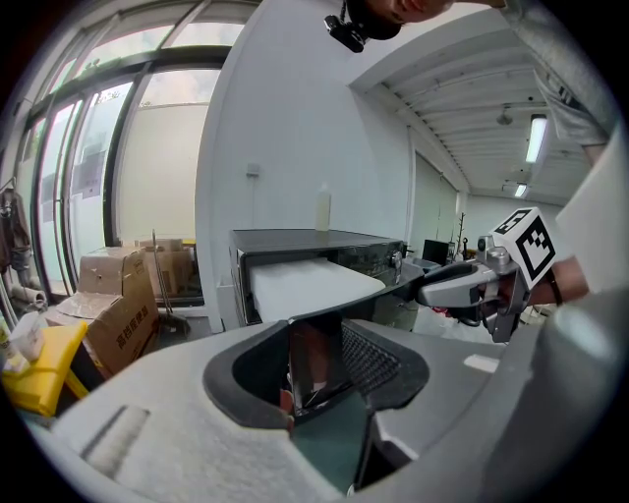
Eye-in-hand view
Prompt: The point at (329,174) is it farther from camera than the point at (205,184)?
A: Yes
B: No
Response: A: Yes

Prompt: I need the depth offset of the point at (419,130) relative to the point at (198,133), please.
A: 99.3 centimetres
B: 69.8 centimetres
Response: B: 69.8 centimetres

Prompt: How far does the point at (281,211) lie from the point of view of this shot?
A: 29.0 centimetres
B: 104.0 centimetres
C: 15.3 centimetres
D: 54.9 centimetres
Response: B: 104.0 centimetres

Prompt: Which object, the point at (416,199) or the point at (397,139), has more distance to the camera?
A: the point at (416,199)
B: the point at (397,139)
Response: A: the point at (416,199)

Prompt: Give me the direct distance from the point at (205,184) to the point at (329,174).
A: 57.4 centimetres
B: 35.8 centimetres
C: 92.0 centimetres
Response: C: 92.0 centimetres

Prompt: Please estimate how far the point at (416,199) lies from the point at (397,139).
A: 23.7 centimetres
B: 210.5 centimetres
C: 101.6 centimetres
D: 49.0 centimetres
Response: C: 101.6 centimetres

